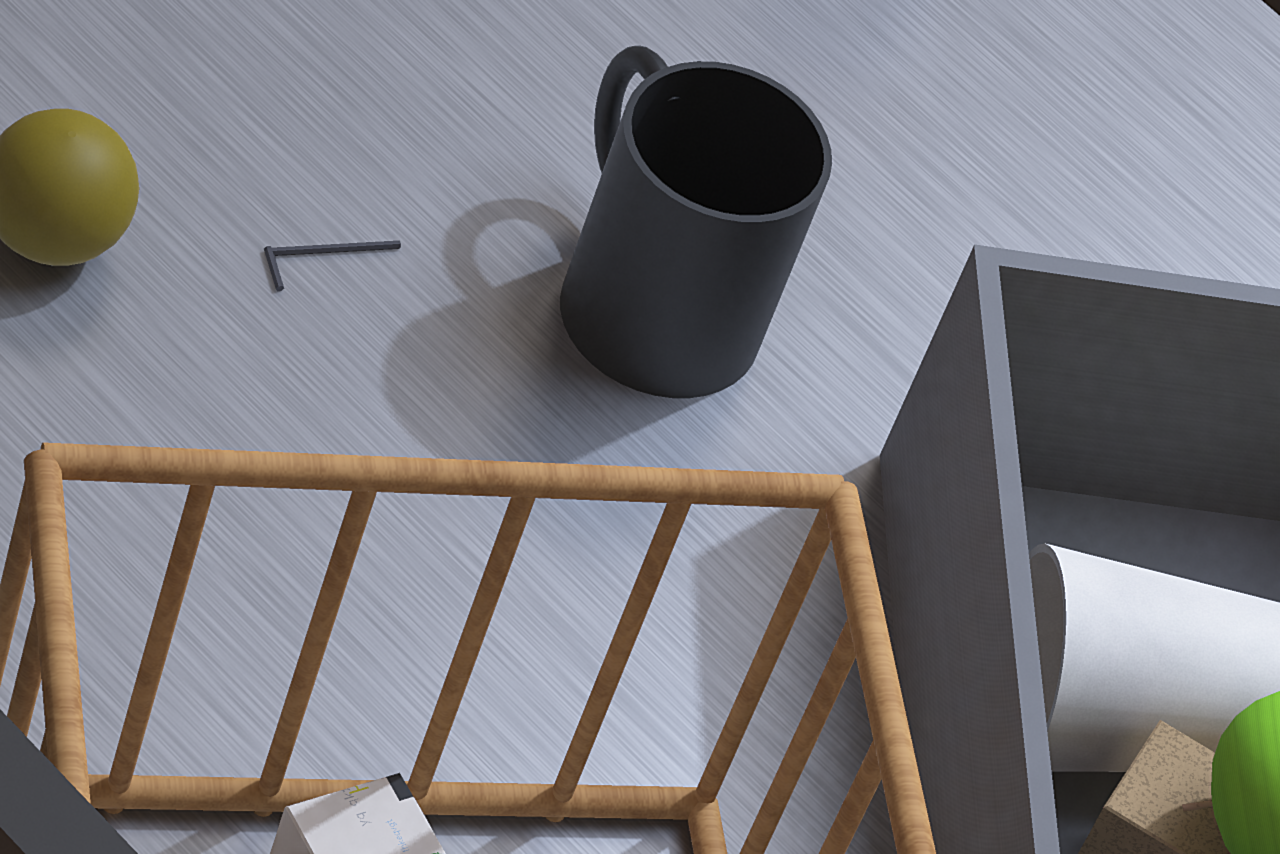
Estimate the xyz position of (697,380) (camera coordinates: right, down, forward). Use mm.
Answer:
(21, -17, 1760)

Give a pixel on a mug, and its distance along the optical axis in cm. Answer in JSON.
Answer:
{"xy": [674, 257], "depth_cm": 170.9}

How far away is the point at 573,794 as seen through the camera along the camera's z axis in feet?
5.323

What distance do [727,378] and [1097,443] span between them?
0.139 metres

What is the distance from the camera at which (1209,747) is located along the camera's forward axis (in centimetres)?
165.9

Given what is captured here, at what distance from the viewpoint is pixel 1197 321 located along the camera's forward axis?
1.707 m

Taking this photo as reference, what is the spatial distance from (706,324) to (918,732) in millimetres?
174

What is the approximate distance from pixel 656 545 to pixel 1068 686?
191 mm

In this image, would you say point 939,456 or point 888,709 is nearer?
point 888,709

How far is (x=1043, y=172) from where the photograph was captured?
6.199 feet

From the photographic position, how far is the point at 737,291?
1.723m

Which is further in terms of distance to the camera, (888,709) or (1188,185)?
(1188,185)

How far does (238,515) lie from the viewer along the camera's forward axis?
1680 mm

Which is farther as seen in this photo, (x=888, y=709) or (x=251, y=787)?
(x=251, y=787)

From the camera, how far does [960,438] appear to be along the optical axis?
65.66 inches

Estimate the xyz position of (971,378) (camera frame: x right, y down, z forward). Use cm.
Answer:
(11.6, -1.7, 166.4)

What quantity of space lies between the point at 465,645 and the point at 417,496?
17.1cm

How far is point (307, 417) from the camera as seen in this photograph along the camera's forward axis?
1.717 metres
